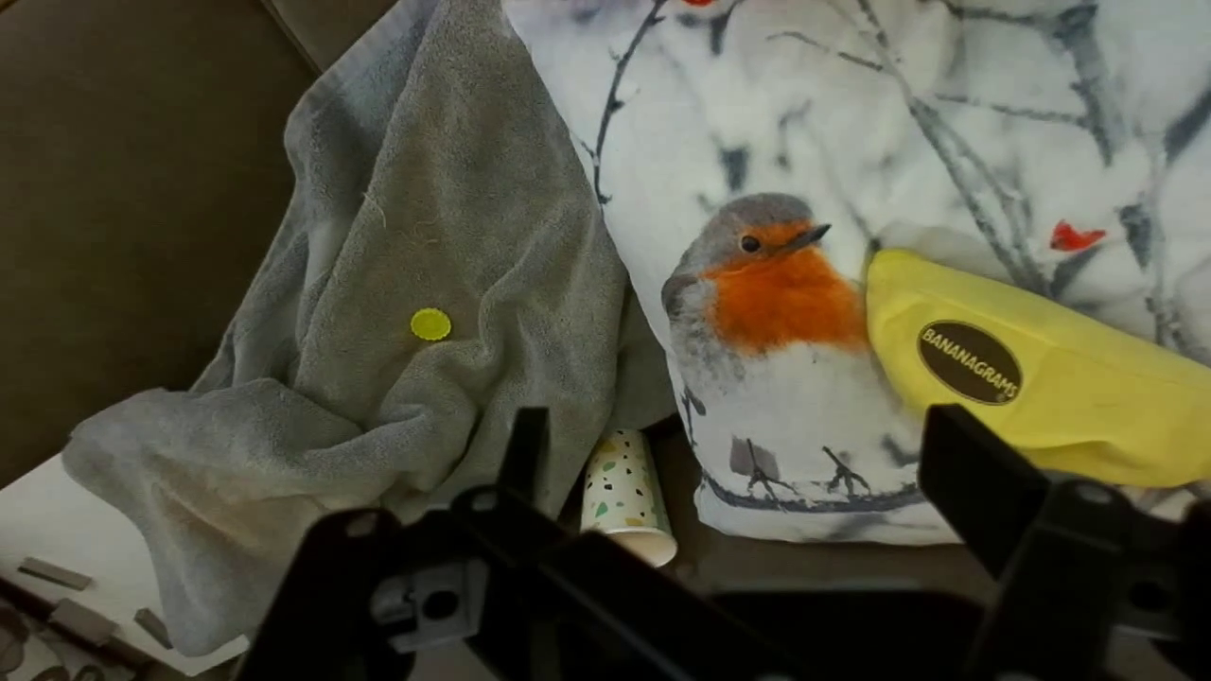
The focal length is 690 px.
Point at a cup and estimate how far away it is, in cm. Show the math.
Pixel: (624, 488)
Edge pixels: (580, 515), (660, 492)
Span in the image = √((660 - 580)² + (515 - 492)²) = 83 px
Physical span ≈ 7.2 cm
Depth = focal length × physical span / span in the image = 690 × 7.2 / 83 = 59.9 cm
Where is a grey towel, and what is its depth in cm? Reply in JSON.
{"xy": [472, 218], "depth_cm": 53.6}
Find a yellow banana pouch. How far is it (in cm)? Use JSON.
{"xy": [1049, 368], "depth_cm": 30.9}
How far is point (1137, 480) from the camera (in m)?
0.32
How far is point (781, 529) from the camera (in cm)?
49.2
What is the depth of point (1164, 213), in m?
0.31
